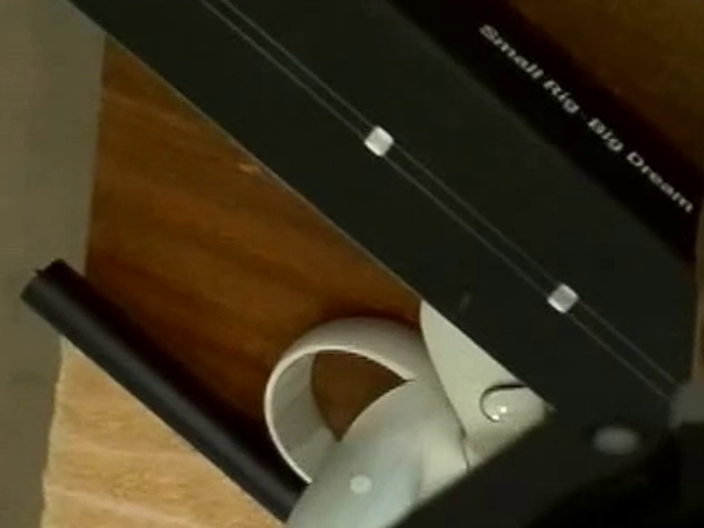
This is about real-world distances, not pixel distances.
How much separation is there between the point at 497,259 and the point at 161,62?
13.9 centimetres

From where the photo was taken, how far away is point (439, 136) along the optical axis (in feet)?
1.48

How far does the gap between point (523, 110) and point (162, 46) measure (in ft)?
0.43

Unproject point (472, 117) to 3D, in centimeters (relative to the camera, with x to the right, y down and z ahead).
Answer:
(4.1, -5.0, 44.0)

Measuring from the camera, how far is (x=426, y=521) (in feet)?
0.36

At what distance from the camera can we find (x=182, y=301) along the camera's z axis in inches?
24.70

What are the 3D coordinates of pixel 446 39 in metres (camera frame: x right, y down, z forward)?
(0.032, -0.076, 0.438)

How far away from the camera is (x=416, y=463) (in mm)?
535

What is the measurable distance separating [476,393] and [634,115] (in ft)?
0.45

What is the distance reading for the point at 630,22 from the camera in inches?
18.30

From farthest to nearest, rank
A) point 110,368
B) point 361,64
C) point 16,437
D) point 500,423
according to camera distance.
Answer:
point 16,437 > point 110,368 > point 500,423 > point 361,64

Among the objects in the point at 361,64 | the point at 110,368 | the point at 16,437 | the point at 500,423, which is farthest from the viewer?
the point at 16,437

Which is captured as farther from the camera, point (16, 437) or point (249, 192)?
point (16, 437)

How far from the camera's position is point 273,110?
47.3cm

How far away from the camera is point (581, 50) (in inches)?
18.84

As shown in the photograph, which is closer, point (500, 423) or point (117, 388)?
point (500, 423)

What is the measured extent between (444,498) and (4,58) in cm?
150.7

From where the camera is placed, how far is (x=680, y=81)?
18.40 inches

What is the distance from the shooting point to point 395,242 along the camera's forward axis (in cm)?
47.7

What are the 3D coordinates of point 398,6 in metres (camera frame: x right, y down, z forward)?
(0.016, -0.087, 0.437)

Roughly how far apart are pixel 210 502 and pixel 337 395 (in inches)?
4.23

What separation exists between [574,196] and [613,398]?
0.08 meters
